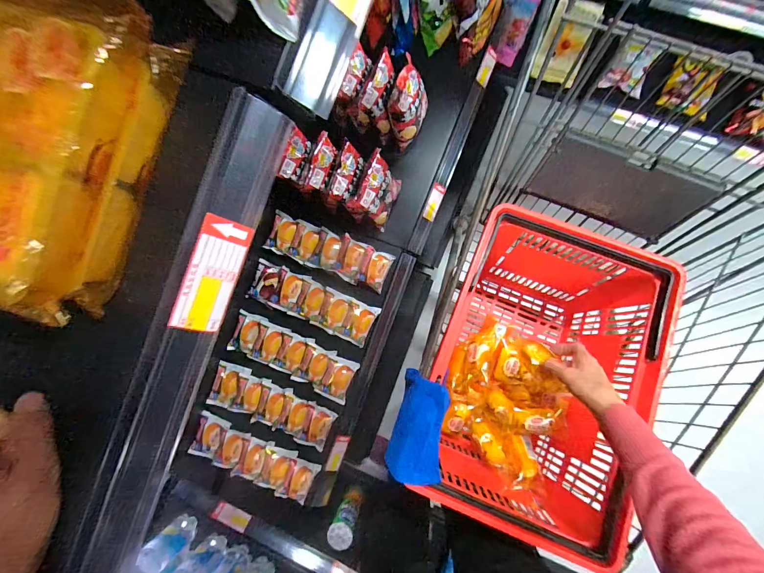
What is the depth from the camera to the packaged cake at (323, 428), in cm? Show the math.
Edges: (326, 408), (310, 445)
Physical size parallel to the image plane ≈ 9.6 cm
Size in pixels = √((326 - 310)² + (445 - 408)²) = 40 px
Focal length ≈ 330 px
Distance from the camera = focal length × physical size / size in pixels = 330 × 9.6 / 40 = 79.2 cm
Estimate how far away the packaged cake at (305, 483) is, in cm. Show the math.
Edges: (309, 462), (292, 499)
Physical size parallel to the image plane ≈ 10.0 cm
Size in pixels = √((309 - 292)² + (499 - 462)²) = 41 px
Distance from the camera = focal length × physical size / size in pixels = 330 × 10.0 / 41 = 80.5 cm
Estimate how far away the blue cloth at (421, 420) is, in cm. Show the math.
Edges: (417, 369), (404, 484)
Physical size parallel to the image plane ≈ 17.4 cm
Size in pixels = √((417 - 404)² + (484 - 369)²) = 116 px
Distance from the camera = focal length × physical size / size in pixels = 330 × 17.4 / 116 = 49.5 cm
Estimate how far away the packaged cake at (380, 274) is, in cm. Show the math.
Edges: (388, 253), (373, 290)
Physical size parallel to the image plane ≈ 9.5 cm
Size in pixels = √((388 - 373)² + (290 - 253)²) = 40 px
Distance from the camera = focal length × physical size / size in pixels = 330 × 9.5 / 40 = 78.4 cm
